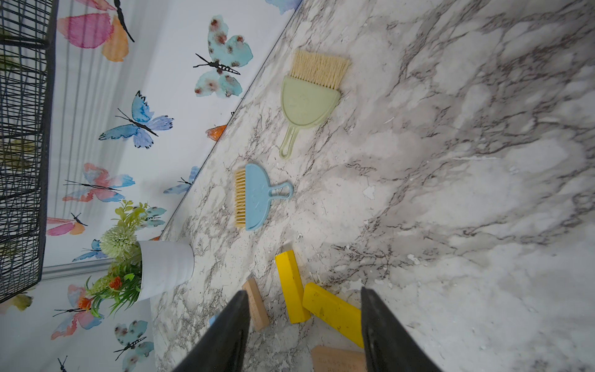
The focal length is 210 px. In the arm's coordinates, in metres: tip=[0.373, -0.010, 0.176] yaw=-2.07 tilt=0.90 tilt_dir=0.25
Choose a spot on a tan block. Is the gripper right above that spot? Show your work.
Tan block: at (259, 315)
Going straight down, the gripper lands at: (404, 254)
Error right in the picture ≈ -0.227 m
Error up in the picture ≈ -0.117 m
Picture right, in the arm's axes = (cos(yaw), sin(yaw)) = (cos(-2.07), sin(-2.07)) = (-0.479, -0.878)
Picture up, in the arm's axes = (-sin(yaw), cos(yaw)) = (0.878, -0.479)
Move = error right × picture right + error up × picture up = -0.227 × (-0.479, -0.878) + (-0.117) × (0.878, -0.479) = (0.006, 0.255) m
Goal = tip + move = (0.373, -0.010) + (0.006, 0.255) = (0.379, 0.245) m
Length of the move = √(0.006² + 0.255²) = 0.255 m
Lined up (within 0.02 m)? 0.255 ≥ 0.02, so no
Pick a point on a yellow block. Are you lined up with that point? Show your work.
Yellow block: at (339, 314)
Going straight down, the gripper lands at: (404, 254)
Error right in the picture ≈ -0.074 m
Error up in the picture ≈ -0.072 m
Picture right, in the arm's axes = (cos(yaw), sin(yaw)) = (cos(-2.07), sin(-2.07)) = (-0.479, -0.878)
Picture up, in the arm's axes = (-sin(yaw), cos(yaw)) = (0.878, -0.479)
Move = error right × picture right + error up × picture up = -0.074 × (-0.479, -0.878) + (-0.072) × (0.878, -0.479) = (-0.028, 0.099) m
Goal = tip + move = (0.373, -0.010) + (-0.028, 0.099) = (0.345, 0.089) m
Length of the move = √((-0.028)² + 0.099²) = 0.103 m
Lined up (within 0.02 m)? 0.103 ≥ 0.02, so no
